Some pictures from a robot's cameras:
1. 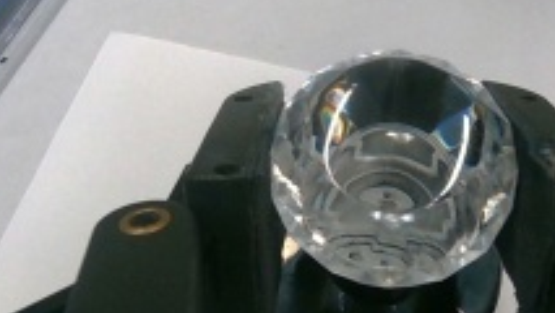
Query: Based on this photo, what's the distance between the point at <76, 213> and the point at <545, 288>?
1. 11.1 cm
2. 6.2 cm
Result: 1.
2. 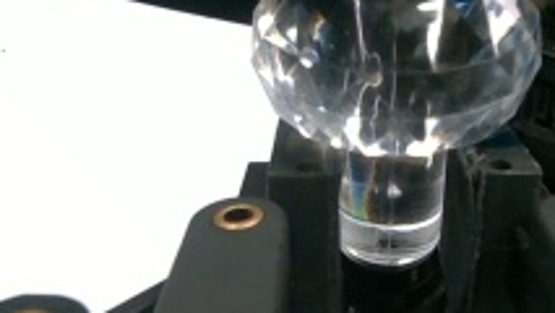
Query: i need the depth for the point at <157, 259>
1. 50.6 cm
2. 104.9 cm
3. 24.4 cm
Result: 3.
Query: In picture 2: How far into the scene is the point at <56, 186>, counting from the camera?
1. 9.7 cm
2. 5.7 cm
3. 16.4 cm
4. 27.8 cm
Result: 4.
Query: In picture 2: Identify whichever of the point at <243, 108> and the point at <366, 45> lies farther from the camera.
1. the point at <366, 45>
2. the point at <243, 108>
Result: 2.
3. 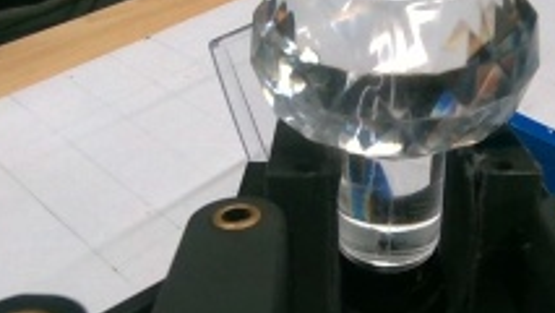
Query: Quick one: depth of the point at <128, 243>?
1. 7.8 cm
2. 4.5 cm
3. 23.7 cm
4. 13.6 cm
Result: 3.
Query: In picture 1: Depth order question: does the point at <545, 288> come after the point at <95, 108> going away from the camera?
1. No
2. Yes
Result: 1.
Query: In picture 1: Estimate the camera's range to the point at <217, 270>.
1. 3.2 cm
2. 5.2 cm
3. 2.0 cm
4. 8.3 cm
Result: 4.
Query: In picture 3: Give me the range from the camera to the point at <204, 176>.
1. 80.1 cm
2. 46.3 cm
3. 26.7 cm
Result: 3.
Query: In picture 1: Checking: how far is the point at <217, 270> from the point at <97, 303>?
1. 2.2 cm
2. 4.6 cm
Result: 1.
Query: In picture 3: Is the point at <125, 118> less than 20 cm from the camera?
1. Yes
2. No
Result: 2.
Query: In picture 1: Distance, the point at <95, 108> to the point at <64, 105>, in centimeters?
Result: 0.8 cm.
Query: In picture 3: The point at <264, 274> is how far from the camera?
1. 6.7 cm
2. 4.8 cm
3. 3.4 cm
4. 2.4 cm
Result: 1.
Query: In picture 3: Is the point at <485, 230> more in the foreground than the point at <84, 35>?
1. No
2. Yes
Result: 2.
